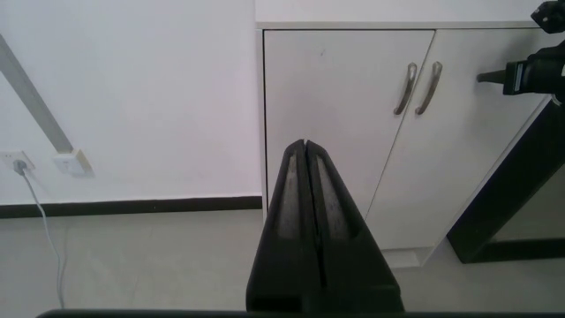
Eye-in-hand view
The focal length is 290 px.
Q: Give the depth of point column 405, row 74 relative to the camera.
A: 440mm
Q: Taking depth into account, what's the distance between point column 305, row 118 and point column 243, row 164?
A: 485mm
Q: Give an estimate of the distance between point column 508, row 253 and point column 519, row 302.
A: 148mm
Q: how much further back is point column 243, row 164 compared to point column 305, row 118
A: 451mm
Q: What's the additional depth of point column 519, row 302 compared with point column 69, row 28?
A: 283mm
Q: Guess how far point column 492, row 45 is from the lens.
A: 421mm
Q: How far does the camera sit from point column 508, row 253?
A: 954mm
